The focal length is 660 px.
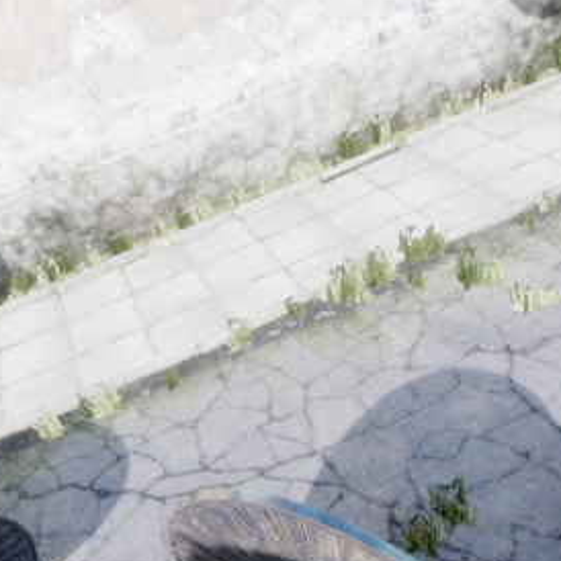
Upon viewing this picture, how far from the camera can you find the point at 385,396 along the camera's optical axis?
6323mm

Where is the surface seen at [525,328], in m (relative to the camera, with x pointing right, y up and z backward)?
(2.44, -0.53, -6.65)

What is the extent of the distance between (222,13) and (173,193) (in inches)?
103

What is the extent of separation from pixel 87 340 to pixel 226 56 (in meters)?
4.70

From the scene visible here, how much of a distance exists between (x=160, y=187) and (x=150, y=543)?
258 inches

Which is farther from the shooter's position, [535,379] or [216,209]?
[216,209]

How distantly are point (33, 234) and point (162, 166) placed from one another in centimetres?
225

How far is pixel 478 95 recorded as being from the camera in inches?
464

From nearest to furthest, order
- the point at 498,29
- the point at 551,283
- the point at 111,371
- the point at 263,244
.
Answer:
the point at 551,283
the point at 111,371
the point at 263,244
the point at 498,29

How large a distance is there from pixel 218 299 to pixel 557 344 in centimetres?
421

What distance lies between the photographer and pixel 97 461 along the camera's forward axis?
6529mm

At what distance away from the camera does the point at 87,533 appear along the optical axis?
18.7ft

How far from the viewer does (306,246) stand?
30.5 feet

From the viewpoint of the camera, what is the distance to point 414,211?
30.7 ft

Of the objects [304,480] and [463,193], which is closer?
[304,480]

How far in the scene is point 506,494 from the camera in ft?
16.4

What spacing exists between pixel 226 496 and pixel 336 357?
4.15 m

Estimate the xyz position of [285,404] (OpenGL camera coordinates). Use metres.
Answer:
(0.05, -1.29, -6.58)

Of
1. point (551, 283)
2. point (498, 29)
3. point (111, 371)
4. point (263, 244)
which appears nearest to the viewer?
point (551, 283)

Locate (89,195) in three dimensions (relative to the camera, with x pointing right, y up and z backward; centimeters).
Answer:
(-295, 120, -1041)

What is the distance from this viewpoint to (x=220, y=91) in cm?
1056

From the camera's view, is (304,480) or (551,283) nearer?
(304,480)

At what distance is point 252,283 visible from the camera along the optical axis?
8.82 m
